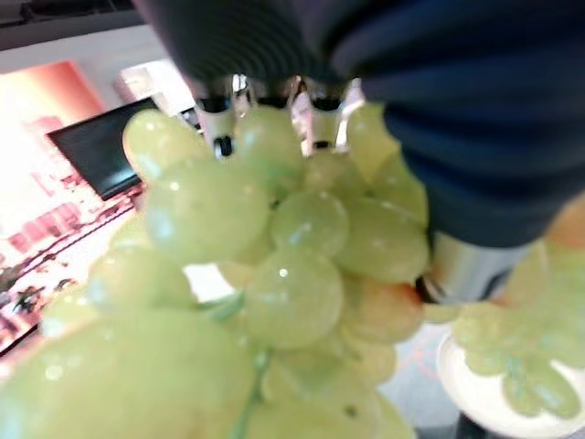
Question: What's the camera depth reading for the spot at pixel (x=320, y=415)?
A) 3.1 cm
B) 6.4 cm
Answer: B)

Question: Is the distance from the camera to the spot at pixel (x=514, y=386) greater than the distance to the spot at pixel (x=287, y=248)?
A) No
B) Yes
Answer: B)

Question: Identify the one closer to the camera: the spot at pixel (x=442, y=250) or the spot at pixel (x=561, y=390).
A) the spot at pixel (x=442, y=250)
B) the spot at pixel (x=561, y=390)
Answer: A)

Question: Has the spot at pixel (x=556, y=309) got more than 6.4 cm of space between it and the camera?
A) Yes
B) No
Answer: A)

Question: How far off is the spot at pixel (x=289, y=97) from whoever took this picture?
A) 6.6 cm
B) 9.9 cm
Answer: B)

